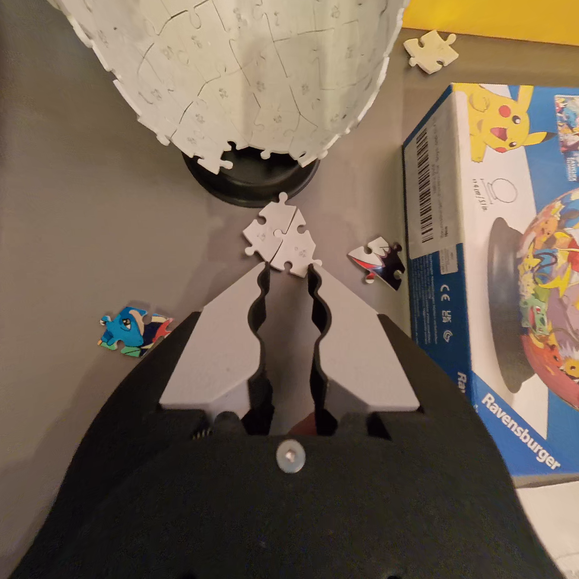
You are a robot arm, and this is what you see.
Q: distance camera pixel column 436, row 7
(A) 20.6 in (B) 11.4 in (C) 6.3 in
A: C
Q: Compute the norm of the vector from pixel column 436, row 7 to pixel column 126, row 141.
(A) 8.6 in (B) 78.7 in (C) 18.0 in (D) 37.6 in
A: A
Q: What's the camera depth reading for pixel column 421, row 201?
(A) 5.8 in (B) 2.9 in (C) 11.8 in (D) 23.8 in
A: A
Q: From where this photo was taken, how far away is pixel column 437, row 89?
(A) 6.9 in (B) 10.2 in
A: A
Q: At what distance from the camera does pixel column 199, row 107 appear?
(A) 5.5 in (B) 9.1 in (C) 15.0 in
A: A
Q: Range to pixel column 217, row 86?
(A) 5.6 in (B) 11.5 in (C) 2.7 in (D) 23.6 in
A: A
Q: camera to pixel column 438, row 345 distance pls
(A) 5.3 in (B) 9.0 in
A: A
Q: Depth estimate for pixel column 126, row 141, please.
(A) 5.9 in (B) 10.1 in
A: A
